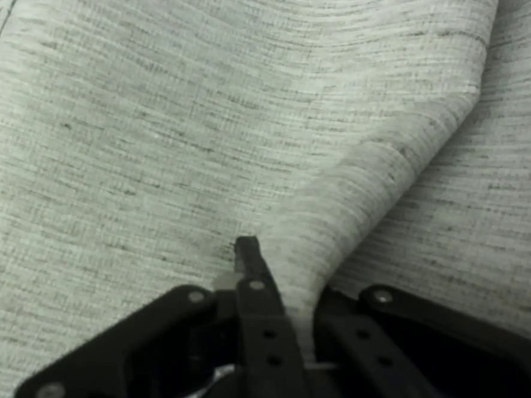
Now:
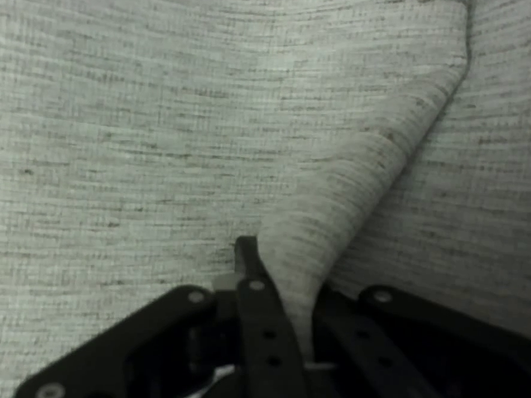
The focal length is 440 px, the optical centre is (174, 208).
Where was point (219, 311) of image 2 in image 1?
on the gripper
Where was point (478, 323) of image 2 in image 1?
on the gripper
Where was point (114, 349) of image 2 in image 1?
on the gripper
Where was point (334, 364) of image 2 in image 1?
on the gripper
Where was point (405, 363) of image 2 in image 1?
on the gripper
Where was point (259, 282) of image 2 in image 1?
on the gripper
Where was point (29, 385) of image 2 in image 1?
on the gripper
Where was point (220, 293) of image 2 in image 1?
on the gripper
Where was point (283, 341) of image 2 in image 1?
on the gripper
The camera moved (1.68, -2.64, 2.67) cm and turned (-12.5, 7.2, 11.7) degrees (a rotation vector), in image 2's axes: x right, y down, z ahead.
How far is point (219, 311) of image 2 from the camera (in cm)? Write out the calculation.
Match in image 1: it moves with the camera, so can't triangulate
Depth by eye ≈ 12.3 cm
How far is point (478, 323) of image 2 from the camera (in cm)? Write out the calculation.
Match in image 1: it moves with the camera, so can't triangulate
Depth by eye ≈ 10.8 cm
